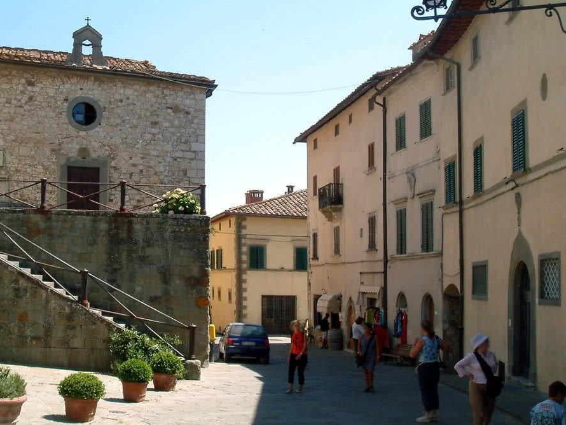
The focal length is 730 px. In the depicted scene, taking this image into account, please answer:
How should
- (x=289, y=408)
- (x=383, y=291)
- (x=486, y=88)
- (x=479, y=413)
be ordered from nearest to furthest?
(x=479, y=413) < (x=289, y=408) < (x=486, y=88) < (x=383, y=291)

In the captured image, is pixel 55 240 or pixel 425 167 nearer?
pixel 55 240

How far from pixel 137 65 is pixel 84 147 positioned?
3.27 metres

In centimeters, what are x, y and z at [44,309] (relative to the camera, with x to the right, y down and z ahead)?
(-483, 197, 1470)

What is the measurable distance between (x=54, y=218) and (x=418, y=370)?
415 inches

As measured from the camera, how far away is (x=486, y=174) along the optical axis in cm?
1707

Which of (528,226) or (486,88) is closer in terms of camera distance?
(528,226)

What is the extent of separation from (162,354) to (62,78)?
36.2 ft

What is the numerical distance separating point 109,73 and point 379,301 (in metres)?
12.9

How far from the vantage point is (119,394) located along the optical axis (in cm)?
1240

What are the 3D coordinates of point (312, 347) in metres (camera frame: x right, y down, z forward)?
(1.38, 6.31, 33.84)

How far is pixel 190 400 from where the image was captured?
41.3ft

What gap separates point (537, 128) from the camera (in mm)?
13488

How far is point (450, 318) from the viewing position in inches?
827

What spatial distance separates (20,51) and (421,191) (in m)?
13.4

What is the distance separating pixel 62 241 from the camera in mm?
17739

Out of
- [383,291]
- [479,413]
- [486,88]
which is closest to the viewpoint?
[479,413]

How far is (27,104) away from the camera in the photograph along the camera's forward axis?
21.0 metres

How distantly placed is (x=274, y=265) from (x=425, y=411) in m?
33.6

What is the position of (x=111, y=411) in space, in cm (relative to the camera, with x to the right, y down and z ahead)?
(-251, 293, 1064)

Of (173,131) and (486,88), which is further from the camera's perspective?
(173,131)

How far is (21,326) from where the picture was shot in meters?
14.6

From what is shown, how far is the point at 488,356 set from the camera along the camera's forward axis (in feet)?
30.0
